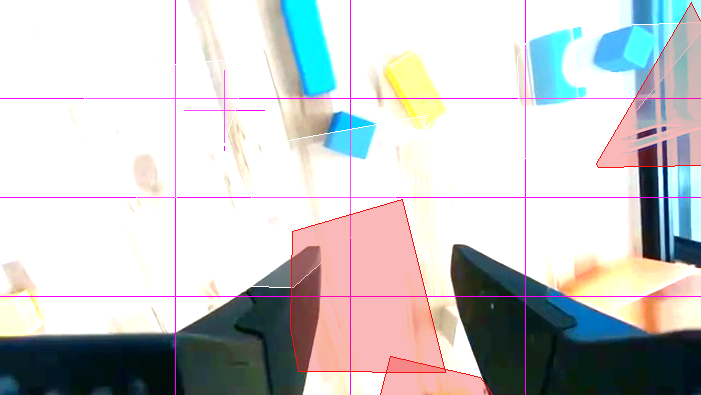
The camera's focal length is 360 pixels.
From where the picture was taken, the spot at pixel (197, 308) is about 29.3cm away.
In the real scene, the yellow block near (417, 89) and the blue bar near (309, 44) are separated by 9.5cm, point to point.
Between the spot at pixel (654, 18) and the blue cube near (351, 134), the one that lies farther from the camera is the spot at pixel (654, 18).
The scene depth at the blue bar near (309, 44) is 26.8cm.
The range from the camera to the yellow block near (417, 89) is 29.6cm.
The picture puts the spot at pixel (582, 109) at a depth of 36.1cm.
